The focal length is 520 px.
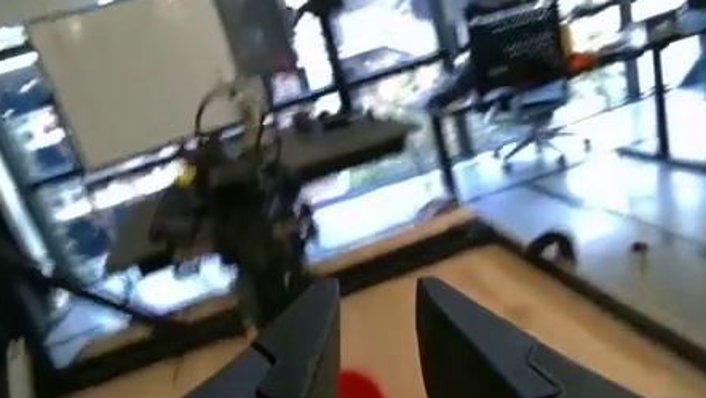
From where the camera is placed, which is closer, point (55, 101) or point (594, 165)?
point (55, 101)

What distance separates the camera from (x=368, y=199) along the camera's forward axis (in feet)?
12.012

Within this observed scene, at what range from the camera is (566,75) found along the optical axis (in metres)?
2.556

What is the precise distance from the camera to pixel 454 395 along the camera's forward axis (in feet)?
0.271

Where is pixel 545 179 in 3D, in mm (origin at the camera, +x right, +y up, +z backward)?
(1262, 125, -3457)

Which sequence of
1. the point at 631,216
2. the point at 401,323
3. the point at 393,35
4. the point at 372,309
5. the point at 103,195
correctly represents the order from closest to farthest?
the point at 401,323
the point at 372,309
the point at 631,216
the point at 103,195
the point at 393,35

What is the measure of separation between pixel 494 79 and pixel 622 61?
721 millimetres

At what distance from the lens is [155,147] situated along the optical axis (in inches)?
122.84

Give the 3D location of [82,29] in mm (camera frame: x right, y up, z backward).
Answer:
(-1536, 960, -2876)

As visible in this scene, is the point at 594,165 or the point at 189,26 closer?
the point at 189,26

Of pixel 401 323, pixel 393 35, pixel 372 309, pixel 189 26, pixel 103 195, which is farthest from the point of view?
pixel 393 35

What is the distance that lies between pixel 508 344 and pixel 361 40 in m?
3.564

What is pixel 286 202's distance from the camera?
2.183ft

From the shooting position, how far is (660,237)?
242.1 centimetres

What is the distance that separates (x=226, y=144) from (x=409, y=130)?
0.653 metres

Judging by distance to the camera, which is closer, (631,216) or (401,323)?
(401,323)

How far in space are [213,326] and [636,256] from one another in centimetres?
212.2

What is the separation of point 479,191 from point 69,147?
267.4 cm

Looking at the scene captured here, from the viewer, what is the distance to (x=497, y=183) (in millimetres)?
3651

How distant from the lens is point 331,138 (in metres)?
1.362

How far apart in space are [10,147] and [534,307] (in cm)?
343.3

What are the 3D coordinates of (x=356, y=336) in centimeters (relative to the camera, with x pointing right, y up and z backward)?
(0.5, -19.0, -71.5)

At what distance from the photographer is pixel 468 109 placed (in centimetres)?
257.6
